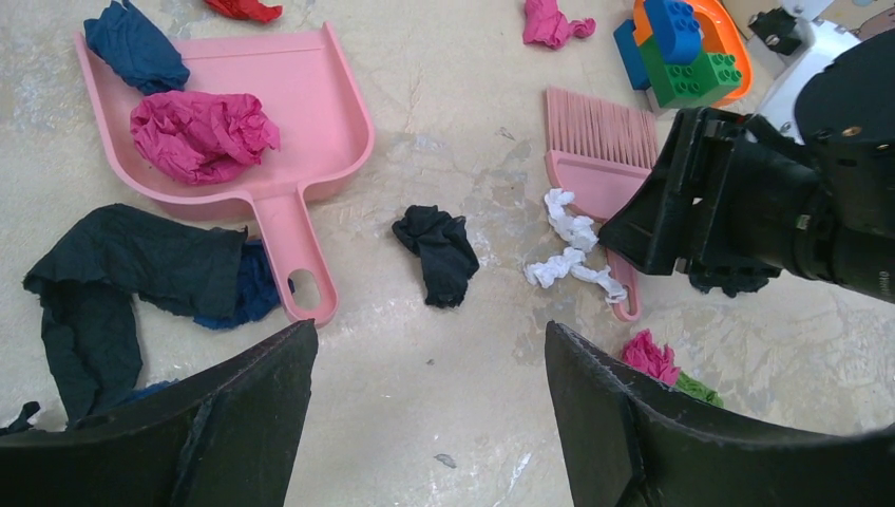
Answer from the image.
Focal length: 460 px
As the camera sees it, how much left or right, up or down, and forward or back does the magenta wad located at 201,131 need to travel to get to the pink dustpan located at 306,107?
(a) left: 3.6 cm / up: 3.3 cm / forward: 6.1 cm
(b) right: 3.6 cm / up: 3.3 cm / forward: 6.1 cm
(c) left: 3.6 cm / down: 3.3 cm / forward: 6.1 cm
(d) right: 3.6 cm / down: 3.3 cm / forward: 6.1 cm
(b) right: 3.6 cm / up: 3.3 cm / forward: 6.1 cm
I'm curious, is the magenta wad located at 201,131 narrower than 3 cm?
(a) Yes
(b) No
(b) No
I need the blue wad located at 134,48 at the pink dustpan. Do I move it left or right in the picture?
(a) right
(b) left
(a) right
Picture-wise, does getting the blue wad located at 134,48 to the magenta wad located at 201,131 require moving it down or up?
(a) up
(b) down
(b) down
